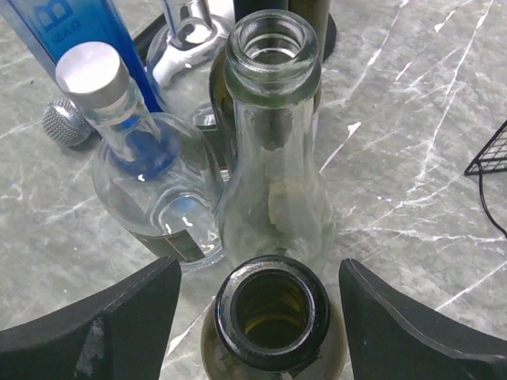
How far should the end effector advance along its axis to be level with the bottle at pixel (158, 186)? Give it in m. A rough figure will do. That'd be 0.11 metres.
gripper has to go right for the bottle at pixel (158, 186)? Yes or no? no
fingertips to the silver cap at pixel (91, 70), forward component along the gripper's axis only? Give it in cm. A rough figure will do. Looks like 10 centimetres.
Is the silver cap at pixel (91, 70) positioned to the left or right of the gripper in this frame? Left, I think.
